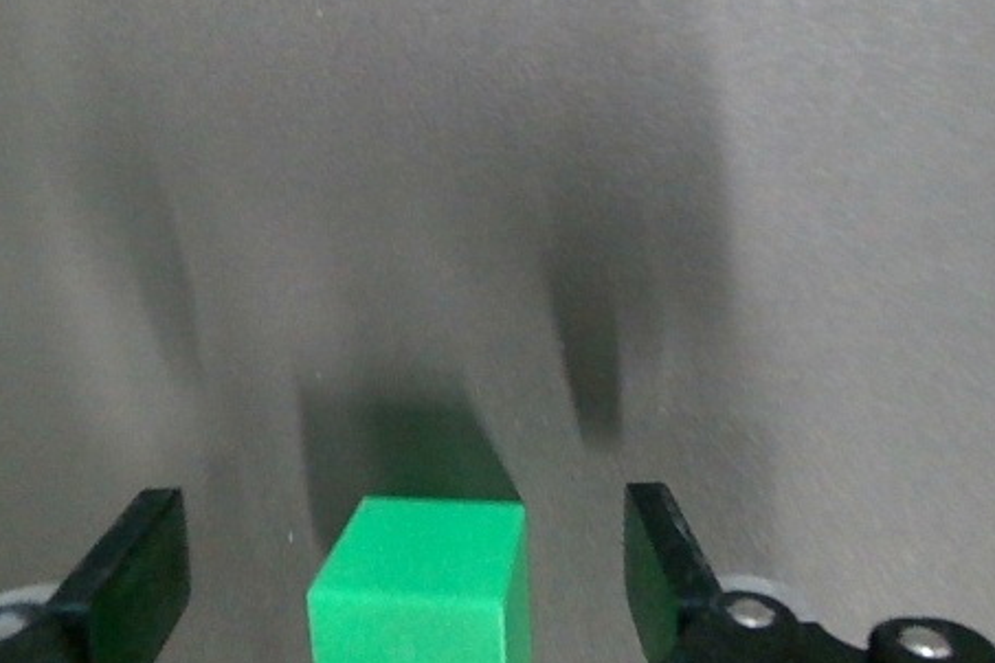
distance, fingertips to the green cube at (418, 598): 0.7 in
